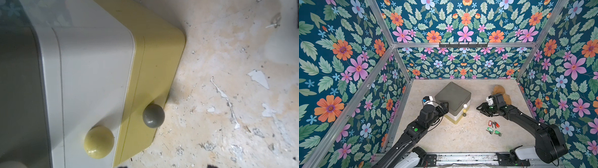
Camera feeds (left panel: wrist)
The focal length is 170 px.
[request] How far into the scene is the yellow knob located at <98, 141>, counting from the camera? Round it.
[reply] approx. 17 centimetres
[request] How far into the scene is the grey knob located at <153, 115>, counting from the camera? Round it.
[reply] approx. 21 centimetres
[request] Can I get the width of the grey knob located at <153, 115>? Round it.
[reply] approx. 3 centimetres
